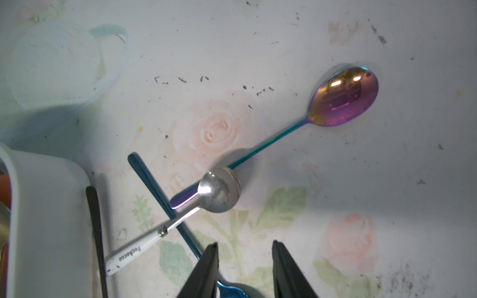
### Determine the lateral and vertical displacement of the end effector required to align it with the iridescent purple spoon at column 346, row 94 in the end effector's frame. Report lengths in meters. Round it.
Right: 0.09 meters; up: 0.07 meters

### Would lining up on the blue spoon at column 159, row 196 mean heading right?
No

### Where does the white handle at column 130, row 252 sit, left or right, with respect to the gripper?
Left

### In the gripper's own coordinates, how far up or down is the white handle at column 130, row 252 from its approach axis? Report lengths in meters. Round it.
Down: 0.07 meters

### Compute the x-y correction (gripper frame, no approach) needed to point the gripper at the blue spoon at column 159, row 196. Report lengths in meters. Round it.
Left: 0.08 meters; down: 0.03 meters

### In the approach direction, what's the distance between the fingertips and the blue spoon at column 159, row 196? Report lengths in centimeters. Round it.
Approximately 7 centimeters

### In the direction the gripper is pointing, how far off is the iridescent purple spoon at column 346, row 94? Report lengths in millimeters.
Approximately 85 millimeters

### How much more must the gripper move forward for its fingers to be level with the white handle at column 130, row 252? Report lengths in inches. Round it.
Approximately 2 inches

